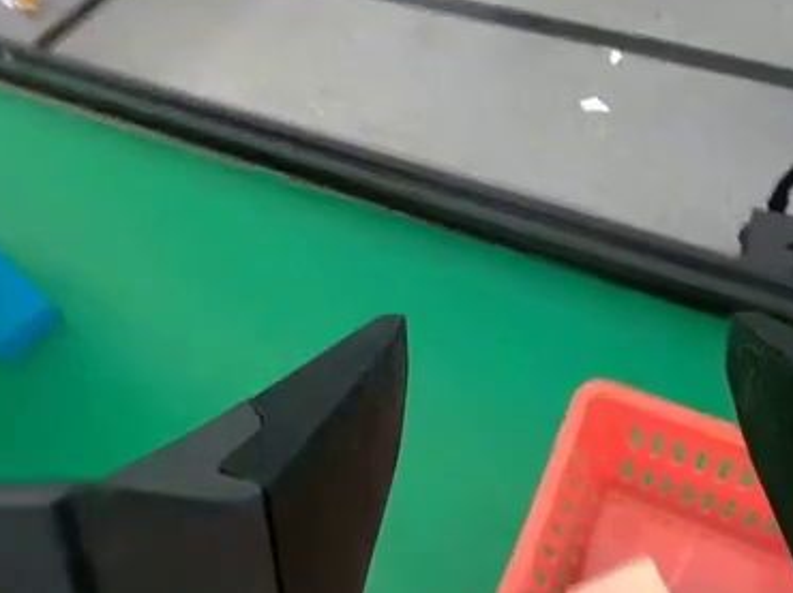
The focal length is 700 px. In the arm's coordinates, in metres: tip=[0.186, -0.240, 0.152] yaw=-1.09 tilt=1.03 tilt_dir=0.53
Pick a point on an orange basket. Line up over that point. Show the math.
Orange basket: at (650, 489)
Spot straight below the gripper: (569, 537)
Gap right in the picture ≈ 0.029 m
Gap up in the picture ≈ 0.020 m
Picture right, in the arm's axes = (cos(yaw), sin(yaw)) = (cos(-1.09), sin(-1.09)) = (0.462, -0.887)
Picture up, in the arm's axes = (-sin(yaw), cos(yaw)) = (0.887, 0.462)
Move = gap right · picture right + gap up · picture up = 0.029 · (0.462, -0.887) + 0.020 · (0.887, 0.462) = (0.031, -0.016) m
Target = tip + move = (0.186, -0.240) + (0.031, -0.016) = (0.217, -0.256) m
Length of the move = √(0.031² + (-0.016)²) = 0.035 m
Lined up already (within 0.02 m)? 0.035 ≥ 0.02, so no
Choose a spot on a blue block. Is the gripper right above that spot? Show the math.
Blue block: at (3, 311)
Spot straight below the gripper: (569, 537)
Gap right in the picture ≈ -0.240 m
Gap up in the picture ≈ 0.100 m
Picture right, in the arm's axes = (cos(yaw), sin(yaw)) = (cos(-1.09), sin(-1.09)) = (0.462, -0.887)
Picture up, in the arm's axes = (-sin(yaw), cos(yaw)) = (0.887, 0.462)
Move = gap right · picture right + gap up · picture up = -0.240 · (0.462, -0.887) + 0.100 · (0.887, 0.462) = (-0.022, 0.259) m
Target = tip + move = (0.186, -0.240) + (-0.022, 0.259) = (0.164, 0.019) m
Length of the move = √((-0.022)² + 0.259²) = 0.260 m
Lined up (within 0.02 m)? 0.260 ≥ 0.02, so no
